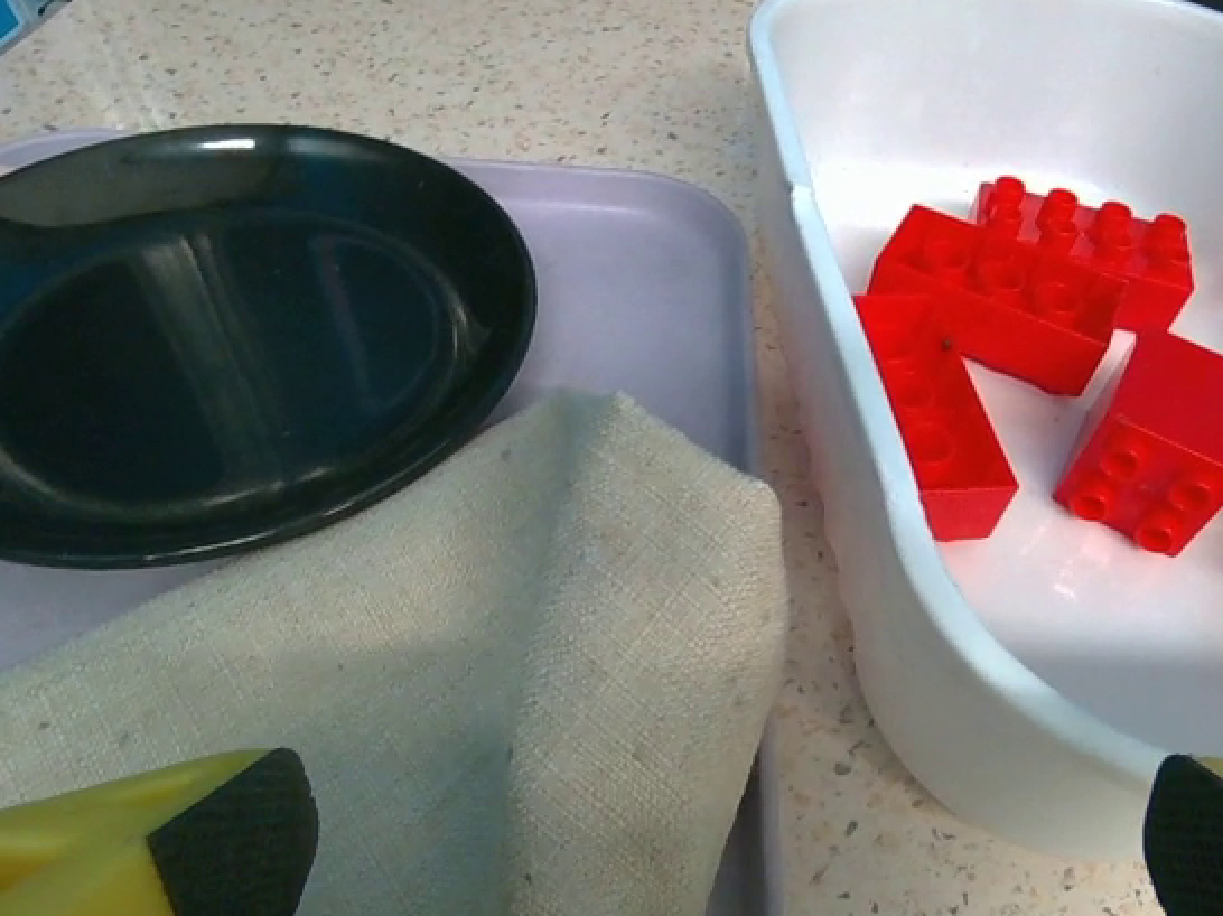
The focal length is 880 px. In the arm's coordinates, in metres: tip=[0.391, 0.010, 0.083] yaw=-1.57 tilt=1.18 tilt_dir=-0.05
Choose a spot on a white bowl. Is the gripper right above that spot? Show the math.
White bowl: at (1033, 690)
Going straight down, the gripper lands at: (696, 907)
Offset right in the picture: about 0.040 m
Offset up in the picture: about 0.019 m
Picture right, in the arm's axes = (cos(yaw), sin(yaw)) = (cos(-1.57), sin(-1.57)) = (0.001, -1.000)
Picture up, in the arm's axes = (-sin(yaw), cos(yaw)) = (1.000, 0.001)
Move = offset right * picture right + offset up * picture up = 0.040 * (0.001, -1.000) + 0.019 * (1.000, 0.001) = (0.019, -0.040) m
Target = tip + move = (0.391, 0.010) + (0.019, -0.040) = (0.410, -0.030) m
Distance to move = sqrt(0.019^2 + (-0.040)^2) = 0.044 m
Lined up (within 0.02 m)? 0.044 >= 0.02, so no
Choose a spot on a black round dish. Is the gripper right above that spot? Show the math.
Black round dish: at (260, 321)
Going straight down, the gripper lands at: (696, 907)
Offset right in the picture: about -0.111 m
Offset up in the picture: about 0.133 m
Picture right, in the arm's axes = (cos(yaw), sin(yaw)) = (cos(-1.57), sin(-1.57)) = (0.001, -1.000)
Picture up, in the arm's axes = (-sin(yaw), cos(yaw)) = (1.000, 0.001)
Move = offset right * picture right + offset up * picture up = -0.111 * (0.001, -1.000) + 0.133 * (1.000, 0.001) = (0.133, 0.111) m
Target = tip + move = (0.391, 0.010) + (0.133, 0.111) = (0.524, 0.121) m
Distance to move = sqrt(0.133^2 + 0.111^2) = 0.173 m
Lined up (within 0.02 m)? 0.173 >= 0.02, so no
